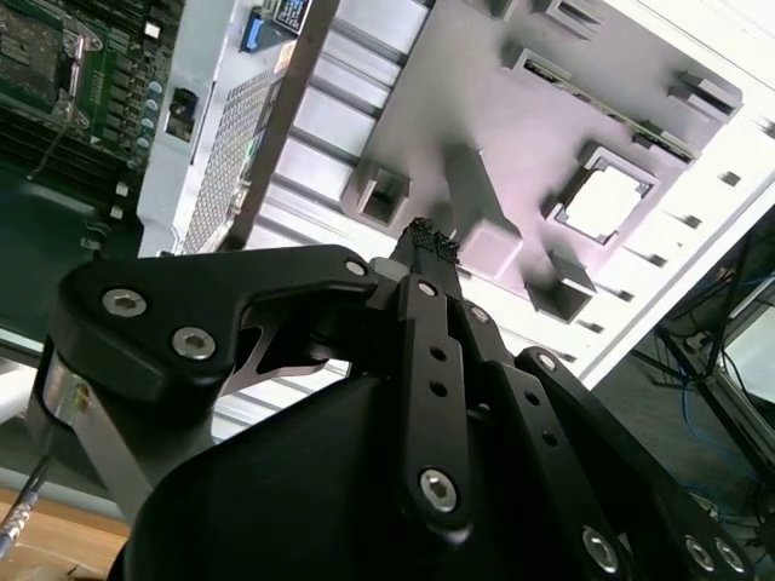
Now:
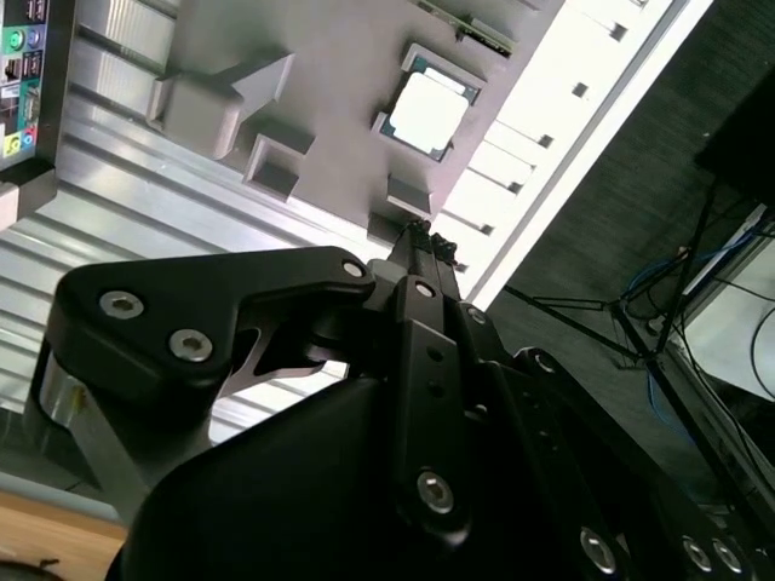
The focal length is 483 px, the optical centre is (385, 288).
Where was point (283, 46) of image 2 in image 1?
[471, 144]
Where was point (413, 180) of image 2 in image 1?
[572, 258]
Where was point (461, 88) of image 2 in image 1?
[636, 184]
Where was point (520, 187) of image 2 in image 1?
[664, 261]
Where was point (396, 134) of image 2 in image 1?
[568, 222]
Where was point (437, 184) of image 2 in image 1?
[593, 261]
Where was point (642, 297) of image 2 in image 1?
[685, 317]
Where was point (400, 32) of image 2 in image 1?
[581, 134]
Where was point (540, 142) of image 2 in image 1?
[688, 223]
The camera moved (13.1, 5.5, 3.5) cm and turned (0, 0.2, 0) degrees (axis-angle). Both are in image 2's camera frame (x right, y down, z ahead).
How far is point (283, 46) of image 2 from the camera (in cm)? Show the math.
Same point in image 1: (471, 144)
Lens distortion: small
Corrected for the turn = (471, 144) rotated by (0, -0.2, 0) degrees = (469, 144)
Disparity in x = 469 − 283 = 186 px
Pixels from centre = 469 − 385 = 84 px
Depth = (focal length × move right − pixels from centre × move ahead) / disparity = (483 × 13.1 − 84 × 3.5) / 186 = (6327.3 − 294) / 186 = 6033.3 / 186 = 32.4 cm
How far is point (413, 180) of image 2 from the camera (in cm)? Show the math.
Same point in image 1: (572, 258)
Lens distortion: small
Corrected for the turn = (572, 258) rotated by (0, -0.2, 0) degrees = (570, 258)
Disparity in x = 570 − 413 = 157 px
Pixels from centre = 570 − 385 = 185 px
Depth = (focal length × move right − pixels from centre × move ahead) / disparity = (483 × 13.1 − 185 × 3.5) / 157 = (6327.3 − 647.5) / 157 = 5679.8 / 157 = 36.2 cm
